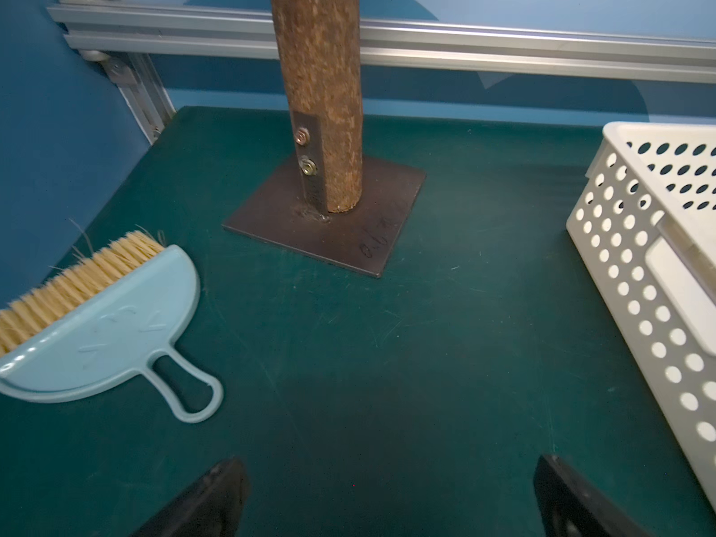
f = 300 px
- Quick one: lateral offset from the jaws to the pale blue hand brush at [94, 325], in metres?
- Left by 0.184 m
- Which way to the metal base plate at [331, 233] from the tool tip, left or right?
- Left
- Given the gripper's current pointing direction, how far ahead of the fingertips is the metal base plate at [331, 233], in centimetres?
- 17.8 cm
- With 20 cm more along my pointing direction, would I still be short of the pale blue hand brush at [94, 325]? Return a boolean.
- False
